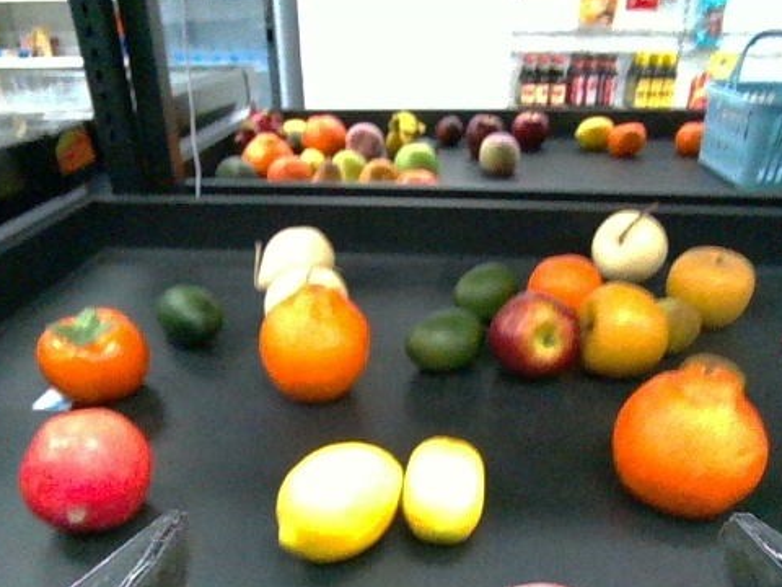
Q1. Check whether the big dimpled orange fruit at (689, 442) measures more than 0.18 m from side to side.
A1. No

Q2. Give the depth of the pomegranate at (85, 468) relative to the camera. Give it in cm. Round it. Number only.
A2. 41

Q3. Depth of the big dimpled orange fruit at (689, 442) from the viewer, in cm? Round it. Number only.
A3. 42

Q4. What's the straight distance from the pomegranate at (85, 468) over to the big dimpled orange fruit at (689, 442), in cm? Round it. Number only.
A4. 39

